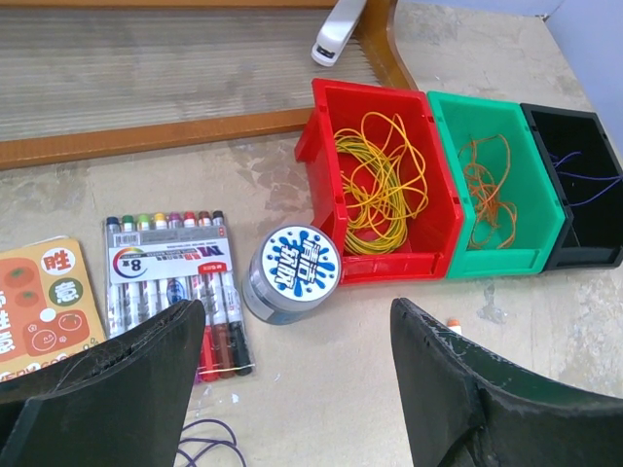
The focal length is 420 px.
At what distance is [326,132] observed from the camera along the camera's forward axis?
1.160 ft

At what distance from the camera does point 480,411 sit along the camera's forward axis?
0.228ft

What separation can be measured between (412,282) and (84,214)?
0.301 metres

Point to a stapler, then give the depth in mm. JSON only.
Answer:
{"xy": [339, 29], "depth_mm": 446}

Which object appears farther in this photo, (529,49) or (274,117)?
(529,49)

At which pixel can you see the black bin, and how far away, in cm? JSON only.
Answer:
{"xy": [614, 196], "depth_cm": 46.6}

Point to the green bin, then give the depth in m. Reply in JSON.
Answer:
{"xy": [444, 126], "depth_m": 0.400}

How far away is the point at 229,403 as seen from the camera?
1.045 feet

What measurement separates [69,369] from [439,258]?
1.101 ft

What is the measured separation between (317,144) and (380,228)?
10.4 cm

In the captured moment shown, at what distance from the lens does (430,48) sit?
0.577 meters

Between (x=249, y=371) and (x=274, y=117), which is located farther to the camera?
(x=274, y=117)

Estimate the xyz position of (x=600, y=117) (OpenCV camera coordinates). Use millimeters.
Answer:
(467, -188, 666)

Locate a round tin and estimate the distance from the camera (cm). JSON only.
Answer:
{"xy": [290, 273], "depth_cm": 30.2}

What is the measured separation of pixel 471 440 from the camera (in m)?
0.074

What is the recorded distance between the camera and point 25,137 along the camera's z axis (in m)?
0.353

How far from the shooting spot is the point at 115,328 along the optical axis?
1.003 ft

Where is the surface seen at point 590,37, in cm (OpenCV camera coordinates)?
(45.6, -32.1, 67.4)

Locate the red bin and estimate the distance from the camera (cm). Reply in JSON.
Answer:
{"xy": [324, 126], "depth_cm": 35.6}

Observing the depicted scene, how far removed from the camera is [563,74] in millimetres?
659

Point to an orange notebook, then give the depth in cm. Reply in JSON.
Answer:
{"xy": [21, 306], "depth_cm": 29.2}

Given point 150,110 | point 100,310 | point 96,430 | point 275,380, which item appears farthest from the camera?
point 150,110

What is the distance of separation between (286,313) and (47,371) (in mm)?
240
